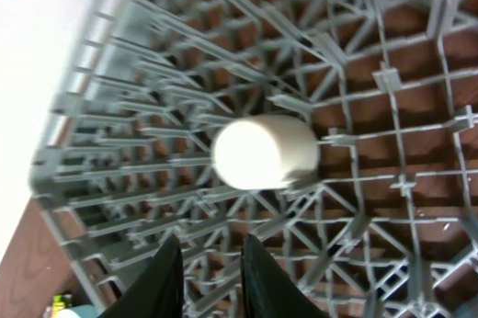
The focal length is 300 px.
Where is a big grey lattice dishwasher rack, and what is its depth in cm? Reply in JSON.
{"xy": [142, 109], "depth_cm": 43.0}
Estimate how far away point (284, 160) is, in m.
0.233
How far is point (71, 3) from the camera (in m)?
0.433
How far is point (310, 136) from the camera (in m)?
0.283
